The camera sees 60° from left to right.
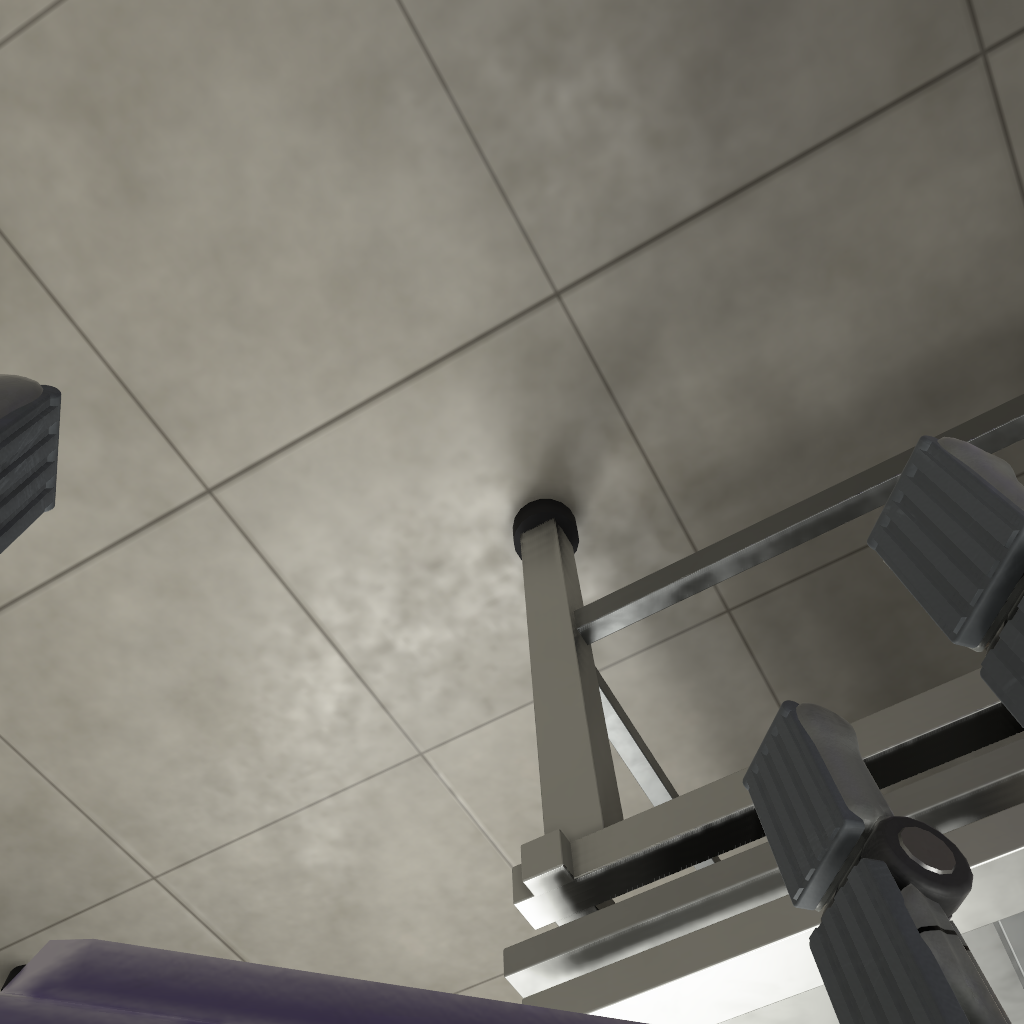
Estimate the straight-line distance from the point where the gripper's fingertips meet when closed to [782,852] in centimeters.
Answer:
7.6

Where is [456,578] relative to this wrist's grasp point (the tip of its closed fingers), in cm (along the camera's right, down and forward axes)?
(-8.1, 10.2, 128.1)

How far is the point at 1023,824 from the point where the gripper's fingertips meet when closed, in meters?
0.56

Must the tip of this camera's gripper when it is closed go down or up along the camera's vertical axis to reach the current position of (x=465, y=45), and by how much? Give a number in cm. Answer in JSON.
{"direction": "up", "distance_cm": 57.4}

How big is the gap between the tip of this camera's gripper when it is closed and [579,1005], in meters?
0.58

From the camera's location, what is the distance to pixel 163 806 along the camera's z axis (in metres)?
1.63

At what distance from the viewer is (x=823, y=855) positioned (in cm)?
14.1

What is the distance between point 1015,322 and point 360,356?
3.054ft

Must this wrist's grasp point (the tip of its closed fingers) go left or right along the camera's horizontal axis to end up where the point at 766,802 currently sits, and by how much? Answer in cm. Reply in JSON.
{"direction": "right", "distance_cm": 5.4}

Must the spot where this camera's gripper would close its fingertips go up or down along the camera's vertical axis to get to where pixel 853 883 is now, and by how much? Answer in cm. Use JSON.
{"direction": "down", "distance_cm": 5.0}

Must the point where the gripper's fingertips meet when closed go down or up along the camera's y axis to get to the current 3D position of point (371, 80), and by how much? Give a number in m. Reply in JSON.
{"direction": "up", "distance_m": 0.538}

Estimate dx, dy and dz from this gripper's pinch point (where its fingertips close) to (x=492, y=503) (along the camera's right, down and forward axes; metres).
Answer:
(-0.022, -0.018, 1.223)

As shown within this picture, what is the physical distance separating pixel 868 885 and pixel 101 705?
5.270 feet

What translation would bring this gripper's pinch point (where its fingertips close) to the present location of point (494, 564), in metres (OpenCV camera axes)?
(-0.020, 0.079, 1.272)

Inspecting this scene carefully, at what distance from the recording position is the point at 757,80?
3.656ft

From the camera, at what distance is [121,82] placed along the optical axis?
1094 millimetres

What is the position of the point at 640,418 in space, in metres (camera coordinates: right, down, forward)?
(0.190, -0.138, 1.314)

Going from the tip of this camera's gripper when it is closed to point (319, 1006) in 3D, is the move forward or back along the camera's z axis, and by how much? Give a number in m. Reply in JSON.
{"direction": "back", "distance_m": 0.109}

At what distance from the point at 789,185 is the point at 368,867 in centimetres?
139.5

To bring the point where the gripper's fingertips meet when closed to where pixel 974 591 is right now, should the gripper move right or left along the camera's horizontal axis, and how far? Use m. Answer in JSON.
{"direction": "right", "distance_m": 0.070}
